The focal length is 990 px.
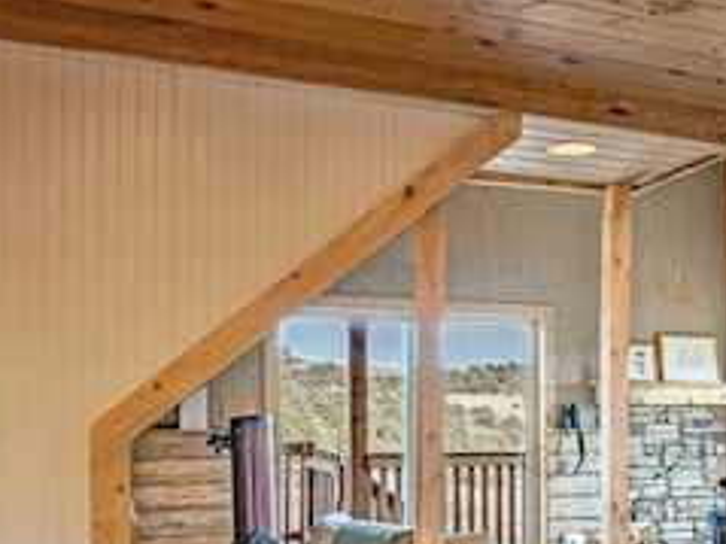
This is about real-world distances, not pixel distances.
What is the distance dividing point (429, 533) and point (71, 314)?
55.2 inches

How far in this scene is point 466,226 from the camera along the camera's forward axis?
6.98 meters

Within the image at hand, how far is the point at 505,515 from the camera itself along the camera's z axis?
276 inches

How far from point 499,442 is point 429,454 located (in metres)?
4.07

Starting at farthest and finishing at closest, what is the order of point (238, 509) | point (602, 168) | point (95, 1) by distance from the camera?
point (238, 509) → point (602, 168) → point (95, 1)

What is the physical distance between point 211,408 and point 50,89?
400 cm

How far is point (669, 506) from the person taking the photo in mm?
6976

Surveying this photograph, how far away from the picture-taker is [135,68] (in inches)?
103

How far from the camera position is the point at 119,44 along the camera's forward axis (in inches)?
99.5

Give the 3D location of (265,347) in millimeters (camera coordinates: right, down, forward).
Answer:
(-586, 499, 6506)

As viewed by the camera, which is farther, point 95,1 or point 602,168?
point 602,168

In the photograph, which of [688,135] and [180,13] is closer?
[180,13]

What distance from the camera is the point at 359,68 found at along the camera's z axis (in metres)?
2.68

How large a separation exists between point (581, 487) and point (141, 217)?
16.4 feet

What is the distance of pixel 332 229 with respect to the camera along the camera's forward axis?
2.69m

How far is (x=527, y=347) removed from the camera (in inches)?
278

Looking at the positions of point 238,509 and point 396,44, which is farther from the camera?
point 238,509

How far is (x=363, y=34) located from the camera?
2565 mm

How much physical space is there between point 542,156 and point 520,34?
1090 millimetres

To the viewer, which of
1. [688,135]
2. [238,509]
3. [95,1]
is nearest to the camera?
[95,1]

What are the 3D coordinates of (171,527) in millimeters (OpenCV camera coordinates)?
(-1110, 1529, 6062)

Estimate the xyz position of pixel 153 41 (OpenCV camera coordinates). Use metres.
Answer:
(-0.47, -0.53, 2.55)

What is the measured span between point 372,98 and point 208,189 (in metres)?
0.50
